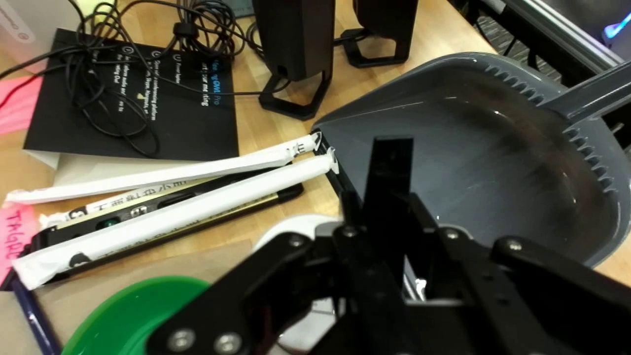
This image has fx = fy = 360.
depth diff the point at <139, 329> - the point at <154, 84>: -10.8 centimeters.
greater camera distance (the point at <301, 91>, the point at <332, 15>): The point at <301, 91>.
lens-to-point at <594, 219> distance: 27.9 centimeters.
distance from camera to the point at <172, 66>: 38.2 centimeters.
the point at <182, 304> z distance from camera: 25.9 centimeters.
